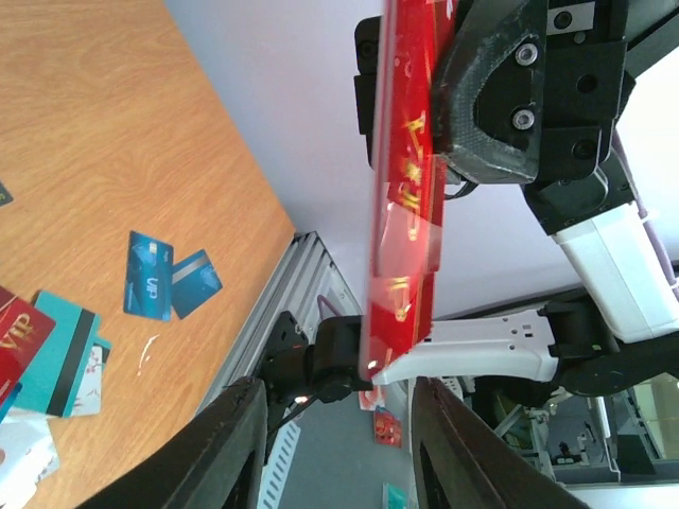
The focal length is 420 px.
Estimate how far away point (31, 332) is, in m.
0.30
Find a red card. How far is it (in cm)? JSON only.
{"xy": [387, 426], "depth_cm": 78.3}
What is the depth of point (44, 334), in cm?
30.8
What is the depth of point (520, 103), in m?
0.15
